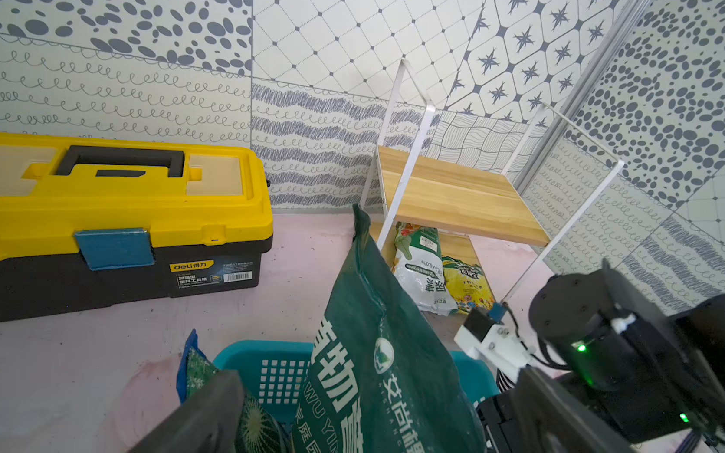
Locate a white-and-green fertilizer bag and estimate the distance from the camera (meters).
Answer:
[418,264], 0.541 meters

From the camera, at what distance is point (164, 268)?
1.398ft

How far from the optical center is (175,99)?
50.6 cm

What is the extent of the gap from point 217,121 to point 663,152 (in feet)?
3.049

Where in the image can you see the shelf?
(454, 192)

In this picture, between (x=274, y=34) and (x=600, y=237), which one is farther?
(x=600, y=237)

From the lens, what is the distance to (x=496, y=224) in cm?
47.1

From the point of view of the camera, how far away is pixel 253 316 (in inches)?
19.29

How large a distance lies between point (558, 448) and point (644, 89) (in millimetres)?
886

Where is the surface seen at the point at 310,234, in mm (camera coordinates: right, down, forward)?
(-113, 16, 653)

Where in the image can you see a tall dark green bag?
[373,372]

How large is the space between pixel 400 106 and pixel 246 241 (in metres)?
0.419

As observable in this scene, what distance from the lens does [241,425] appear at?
0.218 meters

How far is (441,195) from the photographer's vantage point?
496 mm

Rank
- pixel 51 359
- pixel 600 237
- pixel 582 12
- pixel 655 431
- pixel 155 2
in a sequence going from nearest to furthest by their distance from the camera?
pixel 655 431 < pixel 51 359 < pixel 155 2 < pixel 582 12 < pixel 600 237

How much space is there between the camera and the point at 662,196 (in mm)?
605

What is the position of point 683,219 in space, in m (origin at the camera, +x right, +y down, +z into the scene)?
(0.677, -0.013, 0.574)

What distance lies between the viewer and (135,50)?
45.0cm

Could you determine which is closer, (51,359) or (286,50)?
(51,359)

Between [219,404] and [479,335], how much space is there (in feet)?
0.943
